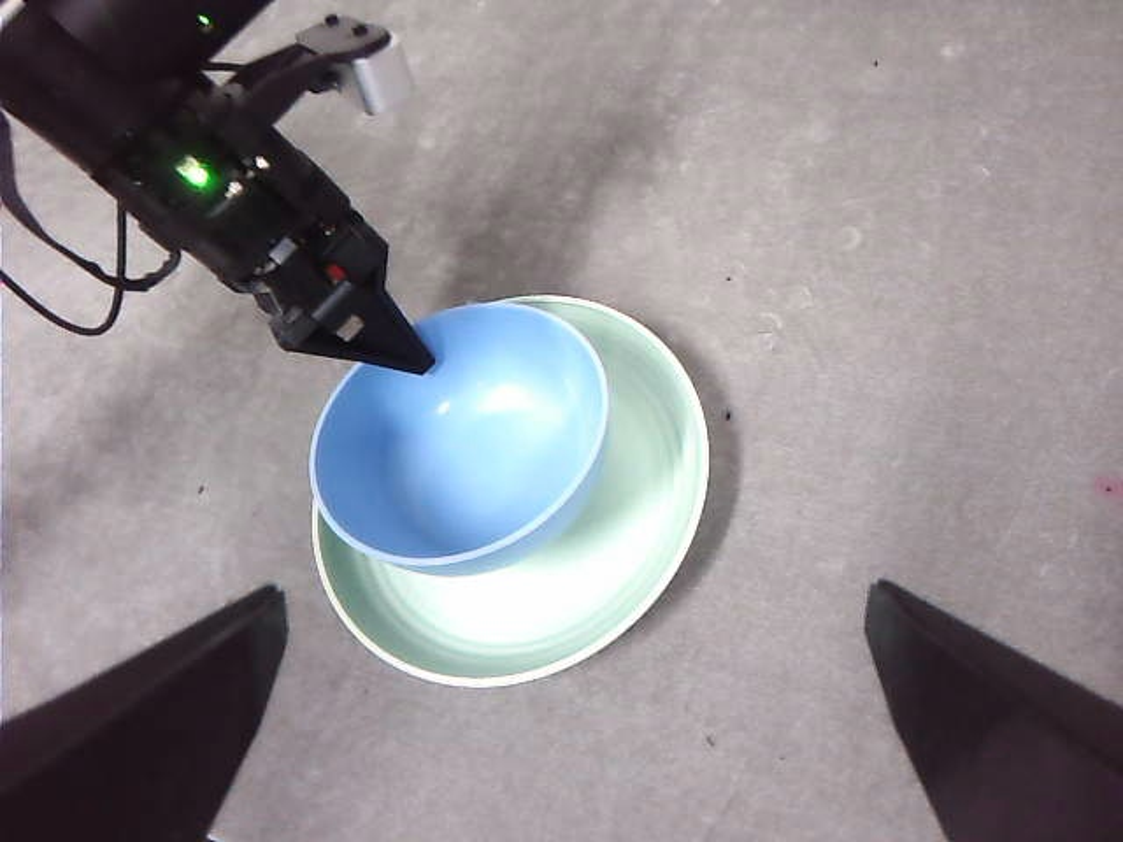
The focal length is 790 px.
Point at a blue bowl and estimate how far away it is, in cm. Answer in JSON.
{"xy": [450, 469], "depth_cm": 39.8}
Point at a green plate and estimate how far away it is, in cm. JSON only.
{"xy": [516, 623], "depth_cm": 36.8}
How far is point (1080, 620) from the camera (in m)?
0.308
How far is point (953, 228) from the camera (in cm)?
40.2
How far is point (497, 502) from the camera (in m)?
0.383
